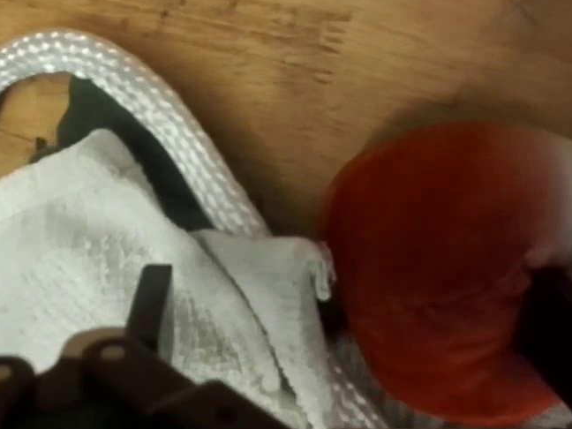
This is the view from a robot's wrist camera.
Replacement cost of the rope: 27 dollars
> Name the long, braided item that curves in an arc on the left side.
A white rope
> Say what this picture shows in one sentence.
A close-up view of a wooden surface holding a whitish cloth, a white braided rope and a rounded red-orange object, with dark gripper parts at the edges.
> How far does the spot at pixel <418, 277> lie from the point of view of this shot?
Approx. 0.170 m
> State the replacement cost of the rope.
The replacement cost of the rope is 27 dollars.
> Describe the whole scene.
A rounded, soft-looking red-orange object sits on the right of a wooden surface, with a whitish cloth on the left. A thick white braided rope curves around and behind the cloth, with something dark green lying beneath it. Dark gripper parts reach in from the lower left and the right edge.
> Which of the two, the spot at <435, 230> or the white cloth at <56, 239>, is further from the camera?
The white cloth
